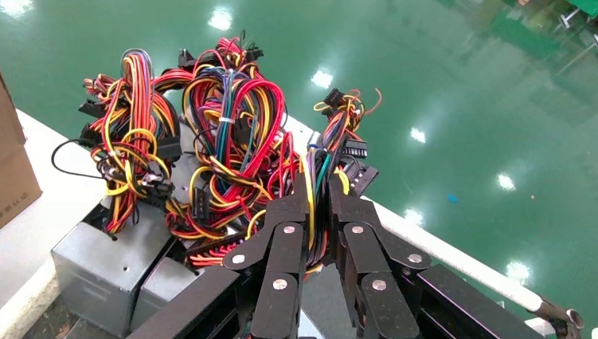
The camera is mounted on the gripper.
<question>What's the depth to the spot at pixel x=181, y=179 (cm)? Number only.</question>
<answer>28.8</answer>
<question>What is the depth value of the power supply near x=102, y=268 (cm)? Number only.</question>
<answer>23.1</answer>
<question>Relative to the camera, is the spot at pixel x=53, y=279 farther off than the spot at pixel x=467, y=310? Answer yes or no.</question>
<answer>yes</answer>
